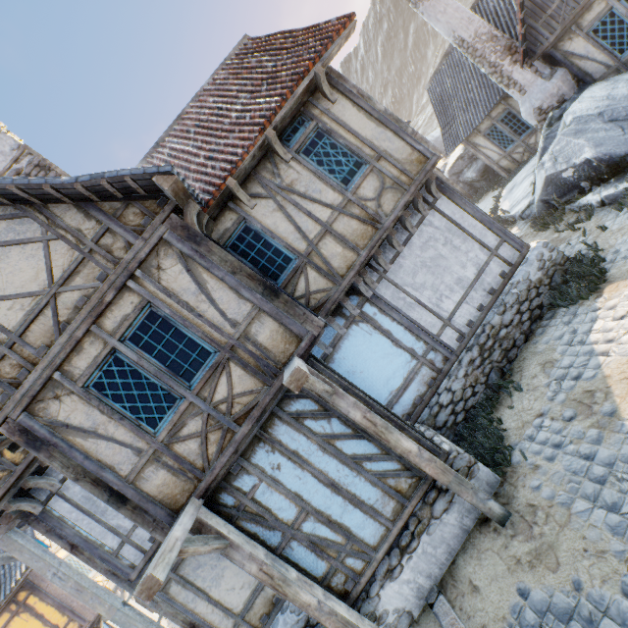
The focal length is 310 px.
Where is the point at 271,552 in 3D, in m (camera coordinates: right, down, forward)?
(-0.65, 3.61, 4.75)

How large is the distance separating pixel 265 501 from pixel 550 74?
49.2 feet

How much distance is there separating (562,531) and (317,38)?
9.32 m

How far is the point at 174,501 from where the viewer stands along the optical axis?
4.75 m

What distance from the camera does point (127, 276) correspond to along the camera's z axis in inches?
190

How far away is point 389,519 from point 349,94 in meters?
8.05

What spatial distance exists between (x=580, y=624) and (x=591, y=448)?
80.8 inches

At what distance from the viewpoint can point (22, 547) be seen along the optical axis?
658cm

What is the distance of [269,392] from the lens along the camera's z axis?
4902 mm

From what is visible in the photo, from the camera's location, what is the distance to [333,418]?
520 centimetres

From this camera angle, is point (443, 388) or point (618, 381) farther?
point (443, 388)

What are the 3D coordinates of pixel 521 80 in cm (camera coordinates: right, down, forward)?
(715, -802, 1081)

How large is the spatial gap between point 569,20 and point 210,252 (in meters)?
12.7

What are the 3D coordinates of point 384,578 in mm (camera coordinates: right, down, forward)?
(1138, 4290, 5094)

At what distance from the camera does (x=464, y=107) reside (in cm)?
1427

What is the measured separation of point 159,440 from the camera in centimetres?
476

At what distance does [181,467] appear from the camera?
4789mm

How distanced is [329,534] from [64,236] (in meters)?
6.27

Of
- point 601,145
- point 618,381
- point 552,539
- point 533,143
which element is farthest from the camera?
point 533,143

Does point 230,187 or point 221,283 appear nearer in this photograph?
point 221,283

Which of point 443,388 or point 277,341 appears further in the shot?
point 443,388

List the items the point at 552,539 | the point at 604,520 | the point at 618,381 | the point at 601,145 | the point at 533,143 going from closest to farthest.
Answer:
the point at 604,520, the point at 552,539, the point at 618,381, the point at 601,145, the point at 533,143

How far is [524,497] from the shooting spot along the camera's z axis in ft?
15.8
